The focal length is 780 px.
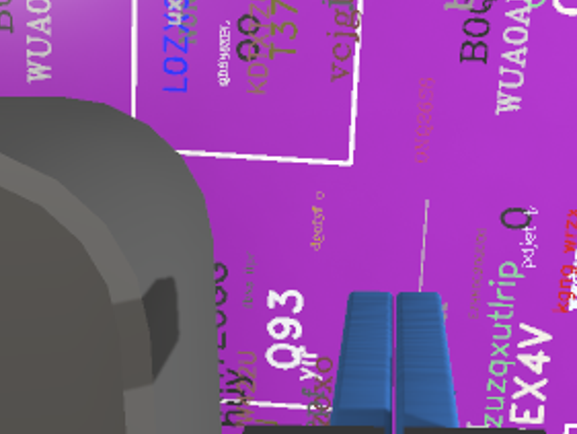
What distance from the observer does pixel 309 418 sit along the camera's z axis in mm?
294

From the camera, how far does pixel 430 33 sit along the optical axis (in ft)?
0.806

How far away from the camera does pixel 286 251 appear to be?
10.84 inches

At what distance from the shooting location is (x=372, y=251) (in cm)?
27.1

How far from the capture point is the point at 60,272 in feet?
0.935

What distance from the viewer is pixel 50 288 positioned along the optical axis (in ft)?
0.943

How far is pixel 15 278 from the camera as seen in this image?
0.288 metres
